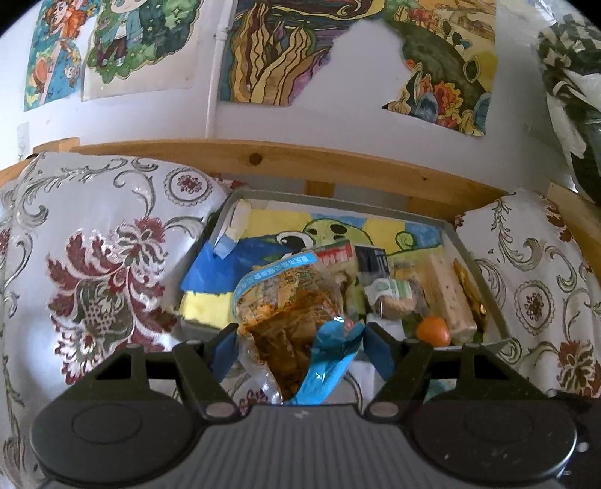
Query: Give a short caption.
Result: Gripper holding a snack bag
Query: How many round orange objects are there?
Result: One
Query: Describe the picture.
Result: A black gripper is at a clear and blue bag in front of a tray of packaged items, with floral fabric on both sides and colourful pictures on the wall behind.
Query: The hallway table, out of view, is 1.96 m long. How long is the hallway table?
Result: 1.96 m
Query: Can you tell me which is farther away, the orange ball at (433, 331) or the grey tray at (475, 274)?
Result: the grey tray
